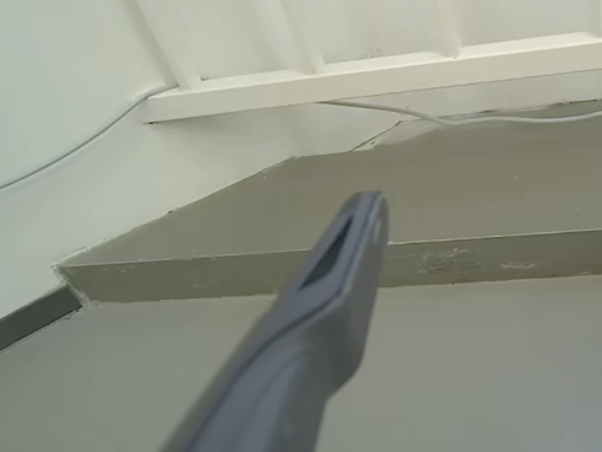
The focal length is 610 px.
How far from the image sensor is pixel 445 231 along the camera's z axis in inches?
29.03

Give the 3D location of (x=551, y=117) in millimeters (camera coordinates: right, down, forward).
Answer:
(378, -164, 859)

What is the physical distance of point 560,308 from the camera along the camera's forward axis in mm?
664

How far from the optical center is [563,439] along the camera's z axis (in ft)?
1.801

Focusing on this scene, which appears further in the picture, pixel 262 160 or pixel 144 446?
pixel 262 160

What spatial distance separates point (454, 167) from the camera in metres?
0.843

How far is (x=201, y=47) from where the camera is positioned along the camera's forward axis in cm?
90.9

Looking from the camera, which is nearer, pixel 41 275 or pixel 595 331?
pixel 595 331

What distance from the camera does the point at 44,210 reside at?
94.7 cm

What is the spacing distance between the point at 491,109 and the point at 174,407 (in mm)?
615

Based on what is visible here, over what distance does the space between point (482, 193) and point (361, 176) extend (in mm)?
209

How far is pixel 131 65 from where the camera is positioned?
0.897 metres

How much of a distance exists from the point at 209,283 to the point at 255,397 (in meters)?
0.851

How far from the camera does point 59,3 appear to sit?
0.834 m

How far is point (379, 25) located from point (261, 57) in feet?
0.644

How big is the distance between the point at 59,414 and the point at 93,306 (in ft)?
0.633

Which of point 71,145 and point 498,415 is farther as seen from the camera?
point 71,145

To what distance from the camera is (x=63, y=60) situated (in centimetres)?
86.6

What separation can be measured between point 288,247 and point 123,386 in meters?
0.259

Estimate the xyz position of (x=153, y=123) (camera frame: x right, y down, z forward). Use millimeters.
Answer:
(-202, -149, 942)

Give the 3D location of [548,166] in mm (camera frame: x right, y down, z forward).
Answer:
(331, -77, 766)
